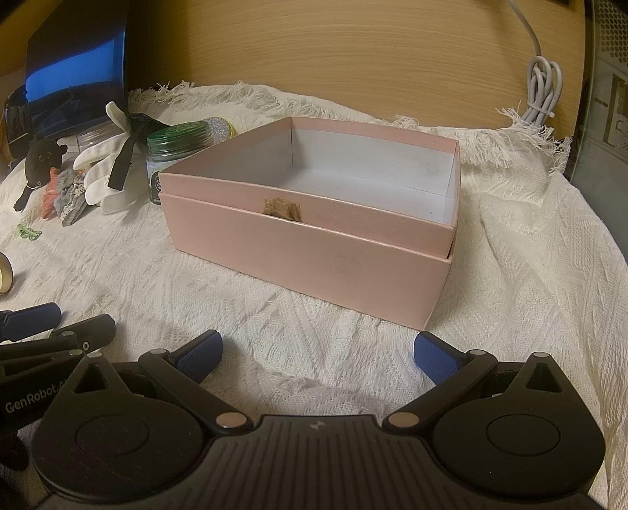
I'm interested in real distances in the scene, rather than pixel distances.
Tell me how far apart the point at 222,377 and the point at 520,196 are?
33.8cm

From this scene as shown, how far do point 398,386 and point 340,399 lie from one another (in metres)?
0.029

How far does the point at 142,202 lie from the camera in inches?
11.23

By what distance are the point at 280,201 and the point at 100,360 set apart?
106 millimetres

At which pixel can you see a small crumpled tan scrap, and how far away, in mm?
(282, 208), 142 mm

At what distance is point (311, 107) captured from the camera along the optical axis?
0.343 m

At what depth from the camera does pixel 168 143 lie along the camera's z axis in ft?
0.739

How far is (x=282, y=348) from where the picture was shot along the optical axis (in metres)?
0.147

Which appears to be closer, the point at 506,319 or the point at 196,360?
the point at 196,360

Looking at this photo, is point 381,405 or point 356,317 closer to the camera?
point 381,405

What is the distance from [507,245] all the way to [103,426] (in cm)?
27.7

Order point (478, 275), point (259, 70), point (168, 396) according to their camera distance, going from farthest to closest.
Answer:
1. point (259, 70)
2. point (478, 275)
3. point (168, 396)

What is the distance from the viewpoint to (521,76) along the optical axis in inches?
8.57

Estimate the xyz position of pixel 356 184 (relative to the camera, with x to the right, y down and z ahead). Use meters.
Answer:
(0.040, -0.089, 0.299)

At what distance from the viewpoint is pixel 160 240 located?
0.730 ft

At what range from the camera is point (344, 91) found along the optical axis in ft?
1.109

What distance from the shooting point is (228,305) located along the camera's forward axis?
0.170m

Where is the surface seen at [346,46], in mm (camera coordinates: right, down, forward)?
(36, -289, 298)
